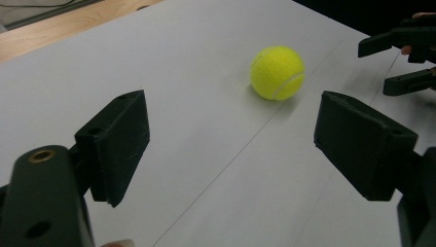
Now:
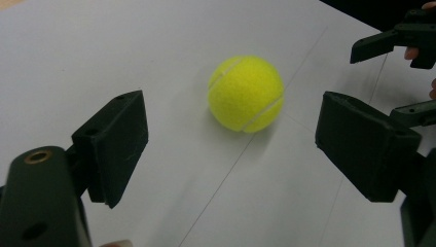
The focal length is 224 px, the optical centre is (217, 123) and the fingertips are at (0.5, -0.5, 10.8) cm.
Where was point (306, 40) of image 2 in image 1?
[325, 47]
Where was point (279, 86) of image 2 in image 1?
[301, 65]
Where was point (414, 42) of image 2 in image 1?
[407, 41]
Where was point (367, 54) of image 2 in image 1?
[371, 49]
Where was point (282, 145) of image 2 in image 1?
[303, 114]
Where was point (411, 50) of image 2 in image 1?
[406, 47]
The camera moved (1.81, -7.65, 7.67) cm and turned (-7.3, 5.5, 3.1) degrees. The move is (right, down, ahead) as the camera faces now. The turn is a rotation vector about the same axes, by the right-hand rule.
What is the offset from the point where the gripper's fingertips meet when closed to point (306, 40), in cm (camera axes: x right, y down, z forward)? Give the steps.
In image 1: (325, 47)
Lens distortion: small
With the camera's turn undone = (325, 47) rotated by (7.3, -5.5, -3.1) degrees = (300, 12)
Parallax in y = 12 - 40 = -28 px
Pixels from centre = 12 - 123 = -111 px
Depth = (focal length × move down - pixels from centre × move ahead) / parallax = (224 × (-7.65) - (-111) × 7.67) / (-28) = (-1713.6 - (-851.37)) / (-28) = -862.23 / (-28) = 30.8 cm
Right of the camera ≈ 12.3 cm
Down from the camera ≈ -11.5 cm
From the fingertips = (right, down, depth) - fingertips = (12.3, -11.5, 30.8) - (0.5, -0.5, 10.8) = (11.8, -11.0, 20.0) cm
If I closed now, would that point be between the fingertips? no
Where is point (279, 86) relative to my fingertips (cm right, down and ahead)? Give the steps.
In image 1: (301, 65)
Lens distortion: small
With the camera's turn undone = (301, 65) rotated by (7.3, -5.5, -3.1) degrees = (276, 32)
Parallax in y = 32 - 86 = -54 px
Pixels from centre = 32 - 123 = -91 px
Depth = (focal length × move down - pixels from centre × move ahead) / parallax = (224 × (-7.65) - (-91) × 7.67) / (-54) = (-1713.6 - (-697.97)) / (-54) = -1015.63 / (-54) = 18.8 cm
Right of the camera = (x - centre x) × depth / focal length = (279 - 217) × 18.8 / 224 = 5.2 cm
Down from the camera = (y - centre y) × depth / focal length = (86 - 123) × 18.8 / 224 = -3.1 cm
From the fingertips = (right, down, depth) - fingertips = (5.2, -3.1, 18.8) - (0.5, -0.5, 10.8) = (4.7, -2.6, 8.0) cm
If I closed now, would that point be between the fingertips? no
